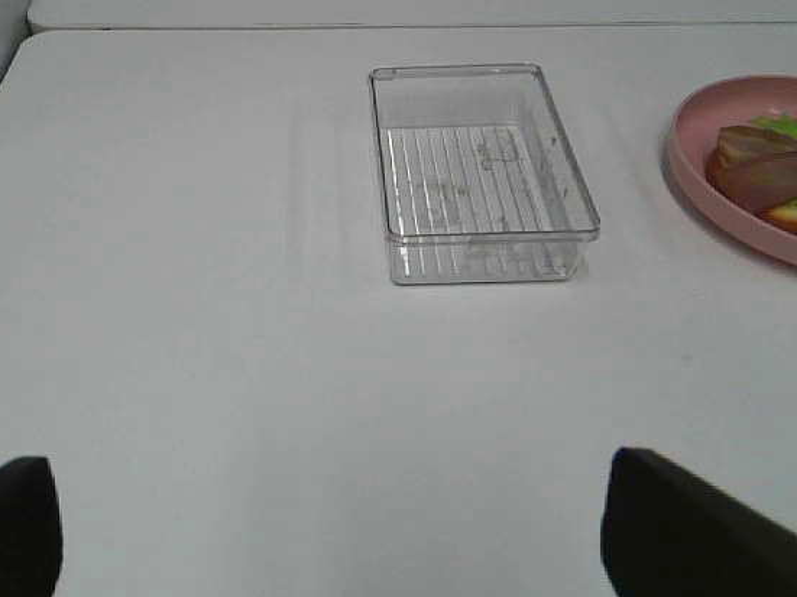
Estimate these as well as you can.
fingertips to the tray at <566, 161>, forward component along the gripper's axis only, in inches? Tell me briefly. That'd be 15.4 inches.
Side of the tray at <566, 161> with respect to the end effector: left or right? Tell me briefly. That's right.
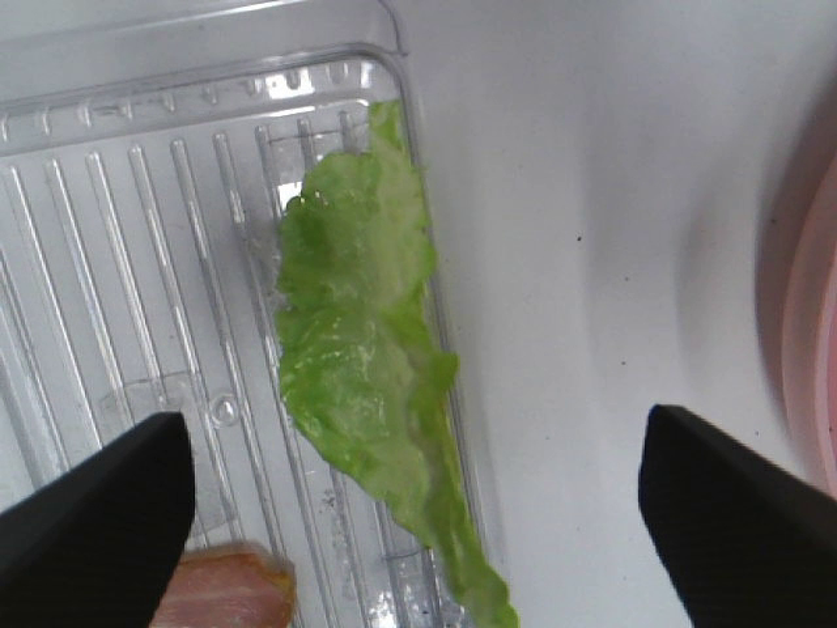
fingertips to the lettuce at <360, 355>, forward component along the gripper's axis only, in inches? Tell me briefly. That'd be 2.1 inches.
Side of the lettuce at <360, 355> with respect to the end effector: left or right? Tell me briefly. That's left.
